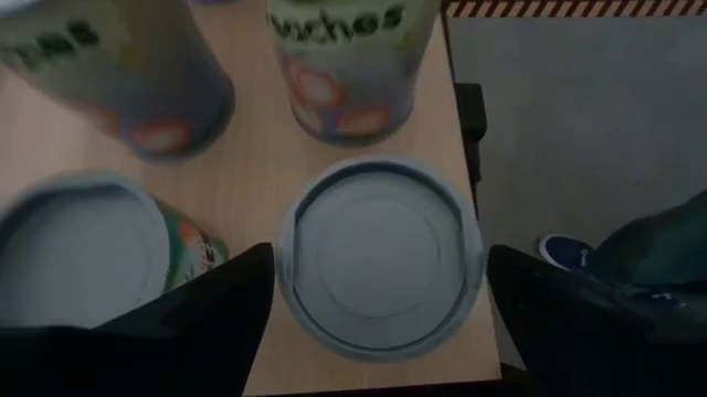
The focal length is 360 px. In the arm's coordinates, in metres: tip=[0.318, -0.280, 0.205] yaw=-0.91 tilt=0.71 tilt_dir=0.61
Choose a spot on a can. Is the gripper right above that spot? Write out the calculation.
Can: pixel (114, 55)
Where the gripper would land: (373, 289)
Error right in the image ≈ -0.089 m
Error up in the image ≈ 0.064 m
Image right, in the arm's axes = (cos(yaw), sin(yaw)) = (cos(-0.91), sin(-0.91)) = (0.614, -0.790)
Image up, in the arm's axes = (-sin(yaw), cos(yaw)) = (0.790, 0.614)
Move = error right · image right + error up · image up = -0.089 · (0.614, -0.790) + 0.064 · (0.790, 0.614) = (-0.004, 0.110) m
New position = tip + move = (0.318, -0.280) + (-0.004, 0.110) = (0.314, -0.170) m
Distance to move = √((-0.004)² + 0.110²) = 0.110 m
Lined up (within 0.02 m)? 0.110 ≥ 0.02, so no
